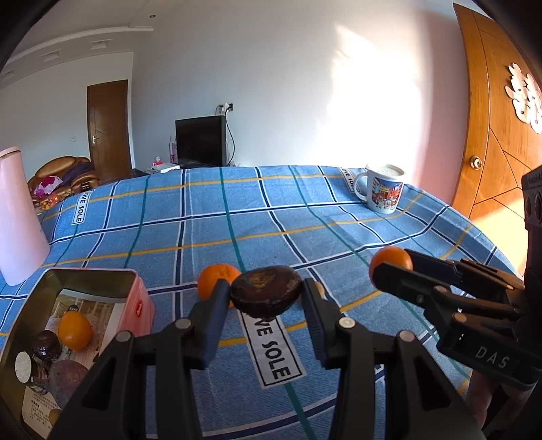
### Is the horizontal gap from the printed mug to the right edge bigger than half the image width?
no

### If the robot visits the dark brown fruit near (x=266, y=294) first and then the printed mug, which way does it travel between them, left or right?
right

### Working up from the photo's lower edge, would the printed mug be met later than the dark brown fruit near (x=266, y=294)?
yes

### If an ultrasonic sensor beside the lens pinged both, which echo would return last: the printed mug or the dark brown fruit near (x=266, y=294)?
the printed mug

